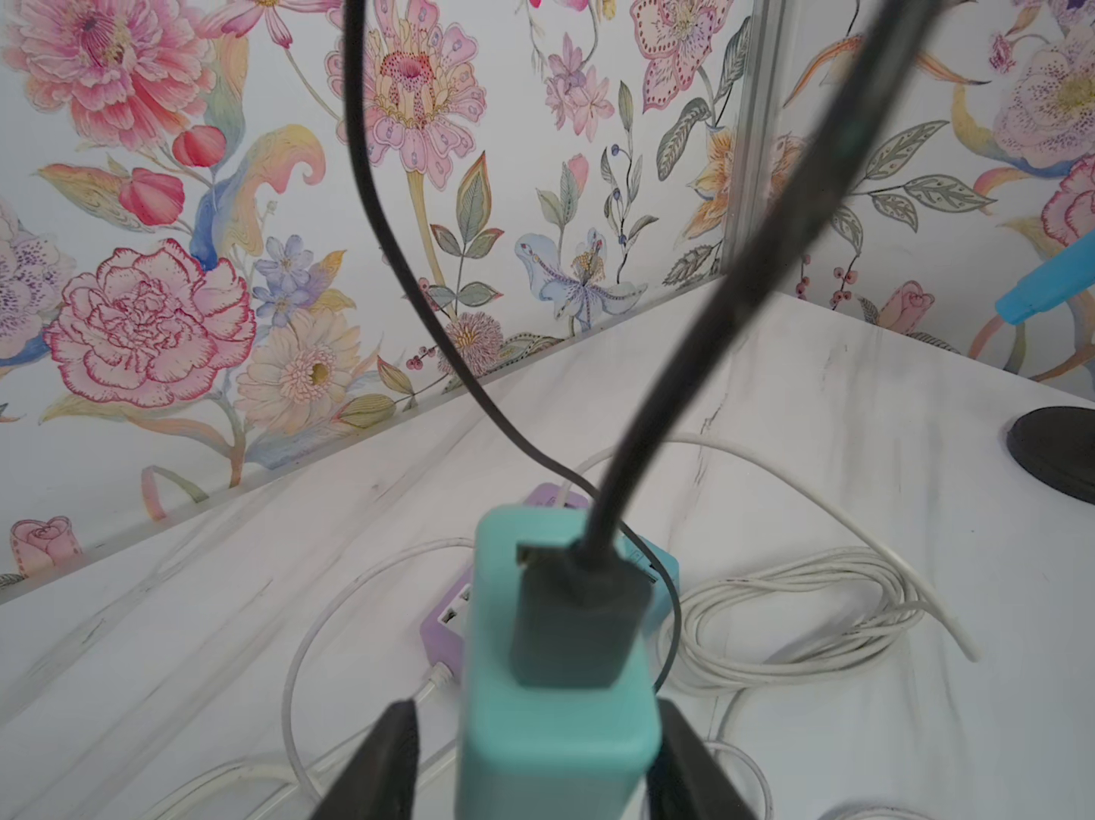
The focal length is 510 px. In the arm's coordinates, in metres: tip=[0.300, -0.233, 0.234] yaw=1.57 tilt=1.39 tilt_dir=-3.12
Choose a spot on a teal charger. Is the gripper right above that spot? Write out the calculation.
Teal charger: at (555, 785)
Spot straight below the gripper: (533, 731)
Gap right in the picture ≈ 0.004 m
Gap up in the picture ≈ -0.014 m
Picture right, in the arm's axes = (cos(yaw), sin(yaw)) = (cos(1.57), sin(1.57)) = (0.001, 1.000)
Picture up, in the arm's axes = (-sin(yaw), cos(yaw)) = (-1.000, 0.001)
Move = gap right × picture right + gap up × picture up = 0.004 × (0.001, 1.000) + (-0.014) × (-1.000, 0.001) = (0.014, 0.004) m
Target = tip + move = (0.300, -0.233) + (0.014, 0.004) = (0.314, -0.229) m
Length of the move = √(0.014² + 0.004²) = 0.015 m
Lined up (within 0.02 m)? 0.015 < 0.02, so yes
